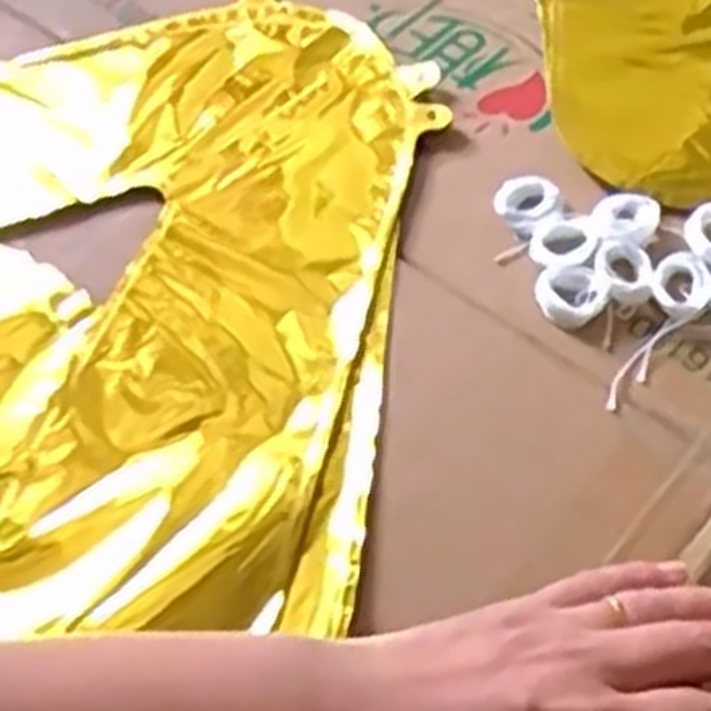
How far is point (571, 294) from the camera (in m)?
0.49
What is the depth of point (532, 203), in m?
0.52
